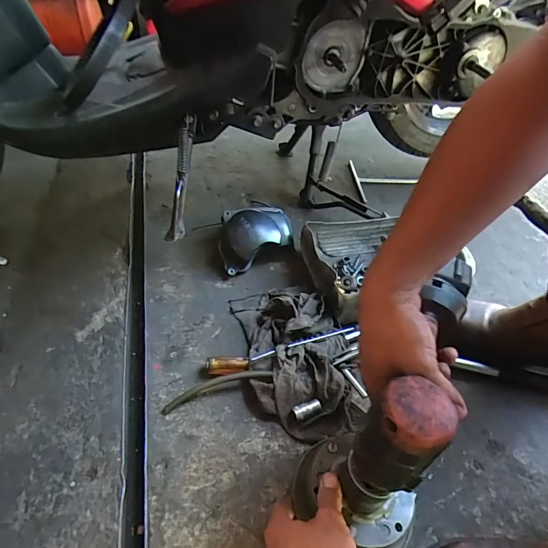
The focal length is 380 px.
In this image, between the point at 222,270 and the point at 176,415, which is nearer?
the point at 176,415

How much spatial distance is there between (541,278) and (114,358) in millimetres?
812

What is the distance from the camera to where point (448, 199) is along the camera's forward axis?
30.6cm

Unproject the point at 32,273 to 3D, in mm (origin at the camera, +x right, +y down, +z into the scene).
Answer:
(-496, -2, 781)

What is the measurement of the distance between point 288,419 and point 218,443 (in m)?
0.098

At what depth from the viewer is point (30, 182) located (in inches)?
39.36

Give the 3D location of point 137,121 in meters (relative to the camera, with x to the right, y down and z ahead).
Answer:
(-0.232, -0.259, 0.647)

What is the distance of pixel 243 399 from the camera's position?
0.544 m

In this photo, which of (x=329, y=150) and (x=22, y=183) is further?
(x=22, y=183)

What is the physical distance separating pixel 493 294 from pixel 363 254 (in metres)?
0.257

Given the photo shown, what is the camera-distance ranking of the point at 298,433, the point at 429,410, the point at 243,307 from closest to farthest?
the point at 429,410
the point at 298,433
the point at 243,307

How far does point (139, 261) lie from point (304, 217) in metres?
0.375

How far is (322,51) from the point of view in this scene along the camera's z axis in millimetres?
724

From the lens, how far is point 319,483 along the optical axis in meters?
0.397

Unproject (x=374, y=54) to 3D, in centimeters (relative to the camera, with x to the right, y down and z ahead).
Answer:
(19.6, -42.6, 73.8)

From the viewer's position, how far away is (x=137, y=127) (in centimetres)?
66.1

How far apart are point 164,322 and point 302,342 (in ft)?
0.752

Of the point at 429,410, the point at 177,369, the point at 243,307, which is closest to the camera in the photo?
the point at 429,410

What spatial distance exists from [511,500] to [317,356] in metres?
0.295

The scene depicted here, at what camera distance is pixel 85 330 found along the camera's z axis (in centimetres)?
63.3

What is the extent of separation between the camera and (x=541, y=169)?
0.305 m

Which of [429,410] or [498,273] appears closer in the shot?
[429,410]

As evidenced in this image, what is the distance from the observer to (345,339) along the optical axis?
613mm
